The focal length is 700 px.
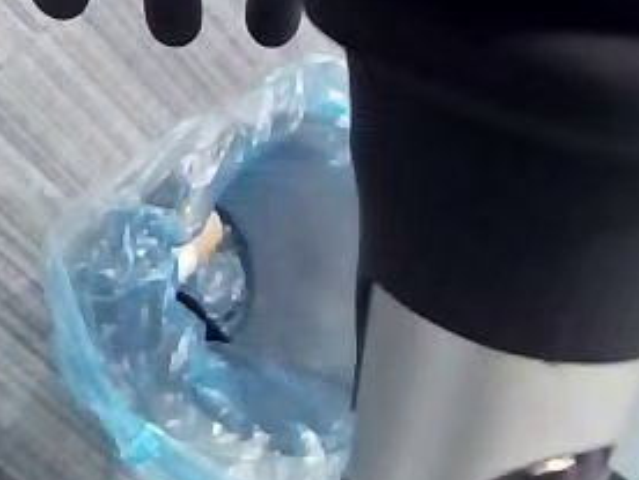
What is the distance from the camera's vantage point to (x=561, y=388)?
66 mm

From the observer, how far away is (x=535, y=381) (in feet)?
0.21

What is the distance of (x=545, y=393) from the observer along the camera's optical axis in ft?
0.22

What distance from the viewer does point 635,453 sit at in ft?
2.45

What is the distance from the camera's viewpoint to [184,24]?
188mm

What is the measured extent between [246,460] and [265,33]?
0.31m

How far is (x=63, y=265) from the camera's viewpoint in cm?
46.6

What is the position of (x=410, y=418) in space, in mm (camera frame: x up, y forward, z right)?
(-18, 75, 9)

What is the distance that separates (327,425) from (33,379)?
26.8cm

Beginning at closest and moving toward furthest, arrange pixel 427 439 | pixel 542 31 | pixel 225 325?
pixel 542 31
pixel 427 439
pixel 225 325

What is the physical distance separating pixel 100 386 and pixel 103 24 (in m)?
0.32

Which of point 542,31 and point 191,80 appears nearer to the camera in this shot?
point 542,31

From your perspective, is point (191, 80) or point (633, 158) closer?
point (633, 158)

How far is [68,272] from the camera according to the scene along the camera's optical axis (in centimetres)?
46.3

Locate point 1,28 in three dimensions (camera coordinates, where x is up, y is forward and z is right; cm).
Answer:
(17.3, 55.2, -26.3)

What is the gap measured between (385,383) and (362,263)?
0.042 feet

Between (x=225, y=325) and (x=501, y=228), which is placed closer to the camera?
(x=501, y=228)

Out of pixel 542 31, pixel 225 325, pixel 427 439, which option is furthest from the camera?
pixel 225 325

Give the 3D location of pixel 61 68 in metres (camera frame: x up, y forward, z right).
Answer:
(0.147, 0.580, -0.222)

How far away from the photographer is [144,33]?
61.6 cm

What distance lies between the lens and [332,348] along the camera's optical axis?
536mm

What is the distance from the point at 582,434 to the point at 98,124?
582mm

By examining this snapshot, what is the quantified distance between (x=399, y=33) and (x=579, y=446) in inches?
1.79
